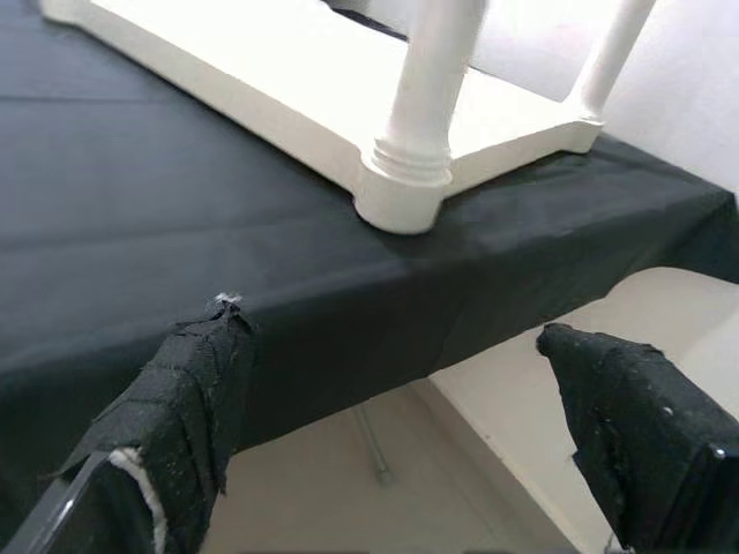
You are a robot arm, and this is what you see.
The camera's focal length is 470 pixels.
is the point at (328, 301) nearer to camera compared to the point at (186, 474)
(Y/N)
N
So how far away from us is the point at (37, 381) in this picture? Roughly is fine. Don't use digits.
fourteen centimetres
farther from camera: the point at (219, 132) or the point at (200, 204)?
the point at (219, 132)
